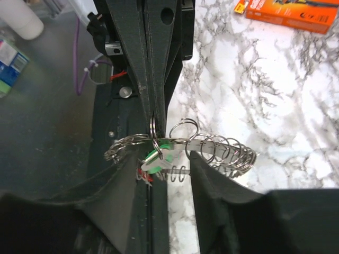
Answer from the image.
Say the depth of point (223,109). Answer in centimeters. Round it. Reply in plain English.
From the viewpoint of this photo, point (223,109) is 41 centimeters away.
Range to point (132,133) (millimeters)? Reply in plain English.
The distance from the camera to point (132,133) is 432 millimeters.
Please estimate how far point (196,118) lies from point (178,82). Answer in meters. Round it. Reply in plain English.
The 3D distance between point (196,118) and point (178,82) comes to 0.10 meters.
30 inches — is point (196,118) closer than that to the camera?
yes
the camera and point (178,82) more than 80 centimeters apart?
no
